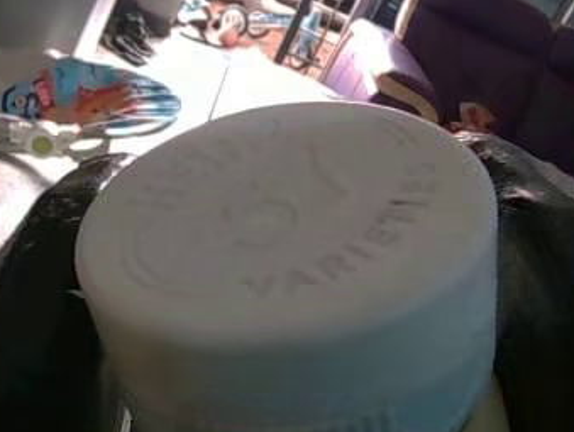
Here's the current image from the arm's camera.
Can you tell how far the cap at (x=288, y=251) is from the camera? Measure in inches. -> 2.4 inches
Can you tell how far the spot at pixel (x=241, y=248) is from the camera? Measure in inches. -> 2.4 inches
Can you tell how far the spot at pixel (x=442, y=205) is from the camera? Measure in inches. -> 2.5 inches
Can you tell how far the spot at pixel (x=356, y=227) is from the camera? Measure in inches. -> 2.4 inches
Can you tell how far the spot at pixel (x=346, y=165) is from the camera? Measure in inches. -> 2.6 inches
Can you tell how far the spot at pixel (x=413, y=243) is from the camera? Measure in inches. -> 2.4 inches
